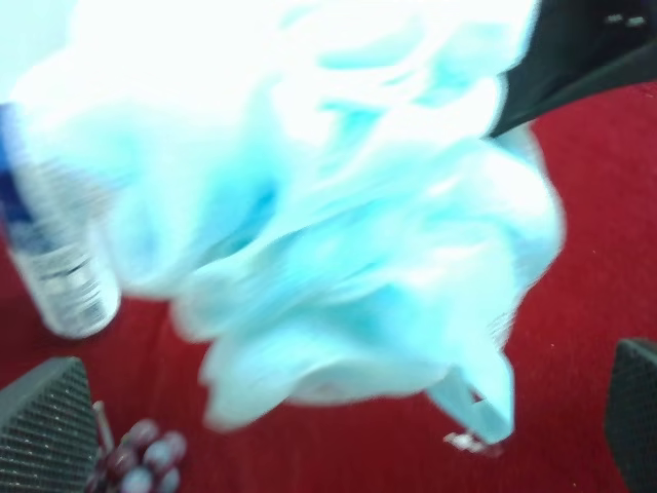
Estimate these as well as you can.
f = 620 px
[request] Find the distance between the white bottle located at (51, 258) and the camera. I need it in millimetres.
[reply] 389 millimetres
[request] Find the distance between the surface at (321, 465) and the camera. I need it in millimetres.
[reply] 410 millimetres
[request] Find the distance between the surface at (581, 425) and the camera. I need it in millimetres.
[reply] 446 millimetres
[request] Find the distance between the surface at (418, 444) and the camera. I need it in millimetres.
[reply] 425 millimetres
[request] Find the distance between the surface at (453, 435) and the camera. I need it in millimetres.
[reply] 432 millimetres
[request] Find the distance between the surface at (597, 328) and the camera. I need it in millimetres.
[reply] 498 millimetres
